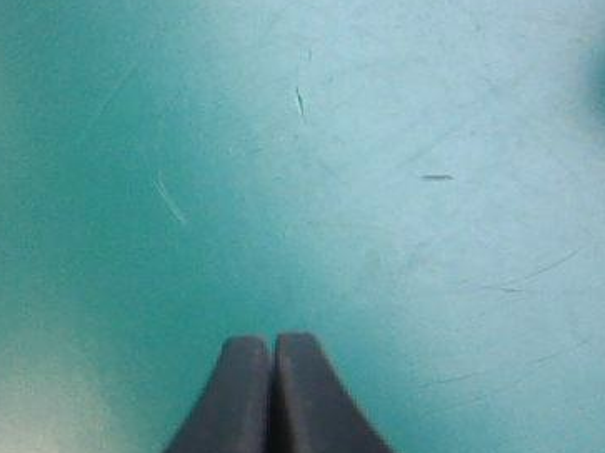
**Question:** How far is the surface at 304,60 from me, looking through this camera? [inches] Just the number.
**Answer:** 10.9

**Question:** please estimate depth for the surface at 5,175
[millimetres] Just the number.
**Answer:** 279

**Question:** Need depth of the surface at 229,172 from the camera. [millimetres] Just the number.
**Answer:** 273

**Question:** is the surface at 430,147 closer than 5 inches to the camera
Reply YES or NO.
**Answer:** NO

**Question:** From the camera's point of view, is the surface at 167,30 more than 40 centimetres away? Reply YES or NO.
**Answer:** NO

